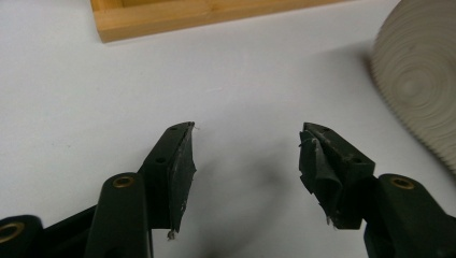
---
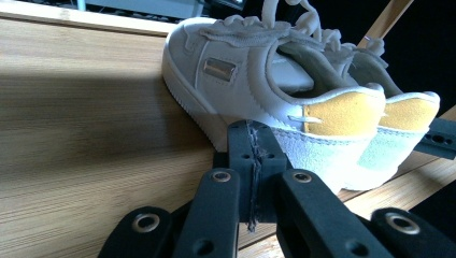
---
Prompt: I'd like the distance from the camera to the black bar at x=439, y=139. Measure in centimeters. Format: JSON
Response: {"answer_cm": 14.8}

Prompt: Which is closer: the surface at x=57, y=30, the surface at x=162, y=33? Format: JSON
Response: {"answer": "surface at x=57, y=30"}

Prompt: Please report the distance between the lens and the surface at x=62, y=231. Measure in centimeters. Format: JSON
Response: {"answer_cm": 8.6}

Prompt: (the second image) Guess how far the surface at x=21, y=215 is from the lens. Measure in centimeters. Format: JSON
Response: {"answer_cm": 8.5}

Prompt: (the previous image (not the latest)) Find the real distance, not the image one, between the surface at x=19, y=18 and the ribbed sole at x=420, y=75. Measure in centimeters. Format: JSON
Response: {"answer_cm": 29.3}

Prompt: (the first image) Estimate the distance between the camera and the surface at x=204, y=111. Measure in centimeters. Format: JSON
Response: {"answer_cm": 15.9}

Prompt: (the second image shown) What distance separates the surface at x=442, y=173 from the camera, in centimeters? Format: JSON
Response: {"answer_cm": 20.6}

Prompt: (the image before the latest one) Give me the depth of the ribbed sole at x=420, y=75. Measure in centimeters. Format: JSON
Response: {"answer_cm": 15.5}

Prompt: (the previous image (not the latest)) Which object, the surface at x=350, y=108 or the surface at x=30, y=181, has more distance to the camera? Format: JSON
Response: {"answer": "surface at x=350, y=108"}

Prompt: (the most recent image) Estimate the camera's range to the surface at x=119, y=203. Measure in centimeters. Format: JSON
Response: {"answer_cm": 10.0}

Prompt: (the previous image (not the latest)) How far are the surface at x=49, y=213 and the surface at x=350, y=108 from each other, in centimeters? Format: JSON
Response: {"answer_cm": 20.2}

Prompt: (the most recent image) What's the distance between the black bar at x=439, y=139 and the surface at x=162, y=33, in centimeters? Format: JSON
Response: {"answer_cm": 22.6}

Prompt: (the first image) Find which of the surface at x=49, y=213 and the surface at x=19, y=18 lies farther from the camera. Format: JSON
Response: {"answer": "surface at x=19, y=18"}

